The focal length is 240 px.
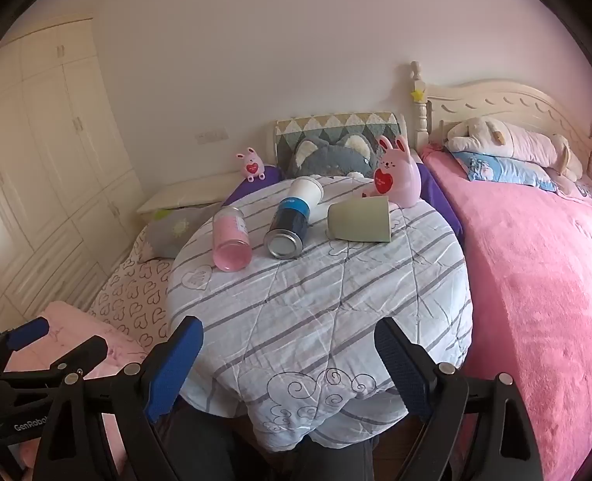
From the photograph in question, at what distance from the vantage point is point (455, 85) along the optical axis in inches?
34.45

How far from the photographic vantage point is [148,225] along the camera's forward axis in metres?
1.310

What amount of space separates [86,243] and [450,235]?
6.787ft

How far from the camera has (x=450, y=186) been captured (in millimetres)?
791

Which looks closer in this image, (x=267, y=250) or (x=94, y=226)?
(x=267, y=250)

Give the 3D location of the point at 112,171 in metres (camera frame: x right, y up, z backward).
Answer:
(-1.511, 0.608, -1.513)

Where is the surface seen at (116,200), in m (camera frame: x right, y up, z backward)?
(-1.491, 0.363, -1.584)

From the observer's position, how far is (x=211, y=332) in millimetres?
297

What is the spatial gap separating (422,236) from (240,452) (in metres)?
0.586

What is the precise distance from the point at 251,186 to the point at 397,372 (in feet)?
3.394

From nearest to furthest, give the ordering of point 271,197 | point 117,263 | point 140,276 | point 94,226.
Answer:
point 271,197 < point 140,276 < point 94,226 < point 117,263

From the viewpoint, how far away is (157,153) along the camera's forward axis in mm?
1609

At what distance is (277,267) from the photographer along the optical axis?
1.261ft

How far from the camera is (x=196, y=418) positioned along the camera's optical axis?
361 mm

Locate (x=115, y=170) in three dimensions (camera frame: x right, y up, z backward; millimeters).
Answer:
(-1507, 620, -1540)

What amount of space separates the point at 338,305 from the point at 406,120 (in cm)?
123.8

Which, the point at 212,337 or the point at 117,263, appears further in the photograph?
the point at 117,263

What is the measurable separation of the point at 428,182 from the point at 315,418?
880mm

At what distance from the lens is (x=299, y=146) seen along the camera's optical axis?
1.117 meters

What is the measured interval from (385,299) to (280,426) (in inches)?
8.54

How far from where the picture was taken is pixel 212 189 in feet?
4.664

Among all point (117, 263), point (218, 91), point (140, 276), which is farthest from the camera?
point (117, 263)

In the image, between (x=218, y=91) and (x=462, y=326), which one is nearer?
(x=462, y=326)
